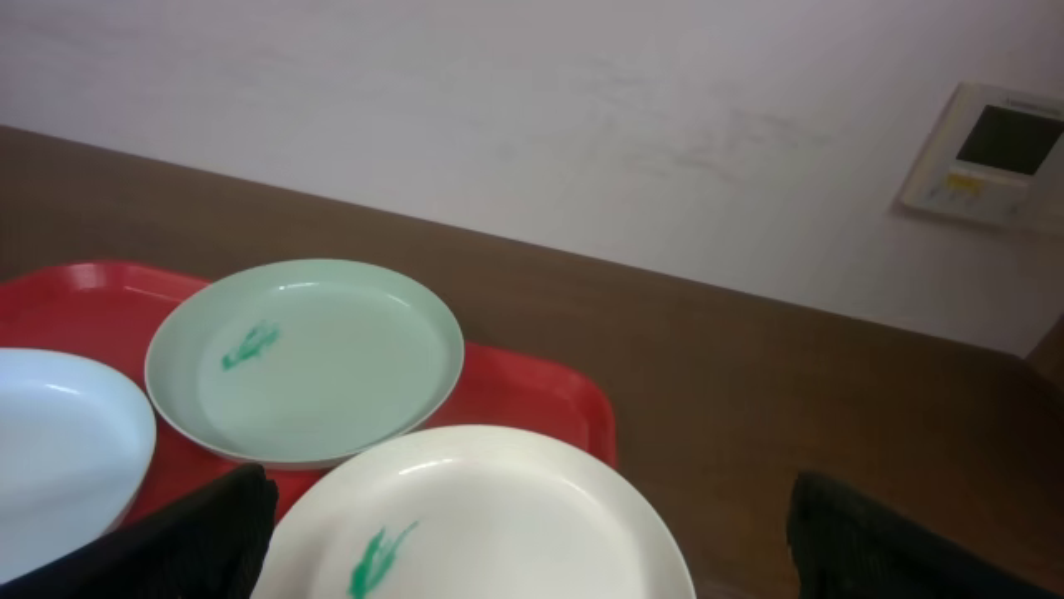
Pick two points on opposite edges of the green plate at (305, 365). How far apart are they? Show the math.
Actual size ≈ 18.5 cm
Edges: (147, 364), (461, 364)
Apparent size = 461 − 147 = 314 px
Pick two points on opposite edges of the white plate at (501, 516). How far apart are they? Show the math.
Actual size ≈ 17.4 cm
Edges: (290, 512), (655, 512)
Apparent size = 655 − 290 = 365 px
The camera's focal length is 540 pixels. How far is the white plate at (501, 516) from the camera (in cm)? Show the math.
Distance = focal length × actual size ÷ apparent size = 540 × 17.4 ÷ 365 = 25.7 cm
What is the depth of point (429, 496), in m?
0.28
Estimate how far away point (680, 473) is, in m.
0.35
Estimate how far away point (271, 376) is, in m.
0.35
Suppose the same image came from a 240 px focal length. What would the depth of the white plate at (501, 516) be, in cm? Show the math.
Distance = focal length × actual size ÷ apparent size = 240 × 17.4 ÷ 365 = 11.4 cm
